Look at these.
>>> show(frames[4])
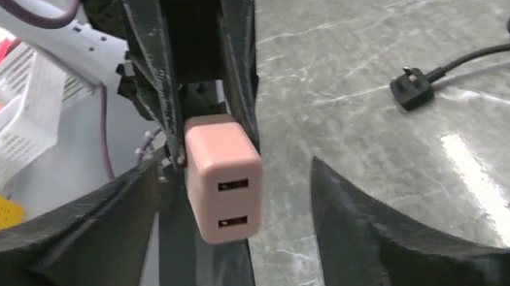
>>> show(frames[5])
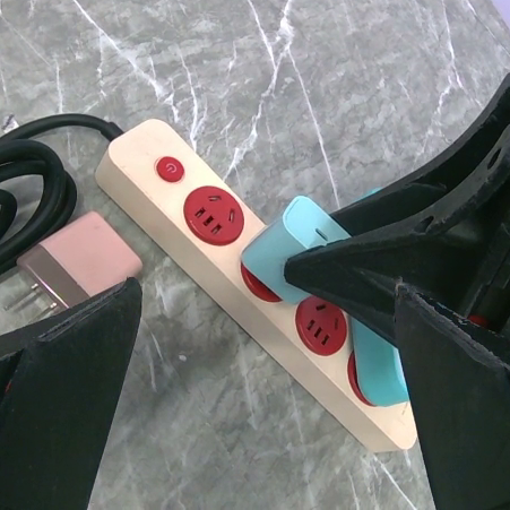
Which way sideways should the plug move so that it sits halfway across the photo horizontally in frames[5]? right
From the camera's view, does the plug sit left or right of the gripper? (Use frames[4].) right
